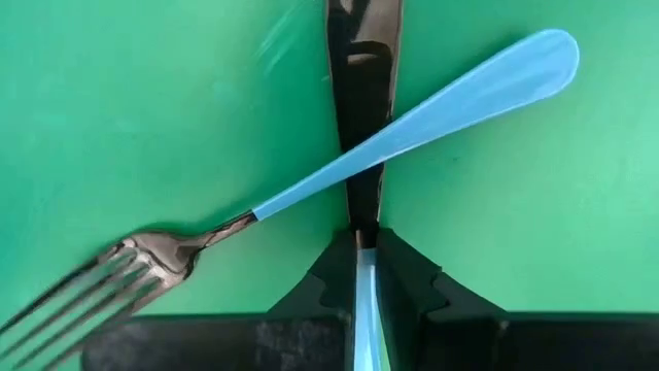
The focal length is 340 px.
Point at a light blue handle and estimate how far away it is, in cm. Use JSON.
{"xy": [529, 71], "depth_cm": 9.2}
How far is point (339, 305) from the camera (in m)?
0.060
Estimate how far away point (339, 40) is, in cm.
8.7
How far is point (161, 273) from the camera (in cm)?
10.7
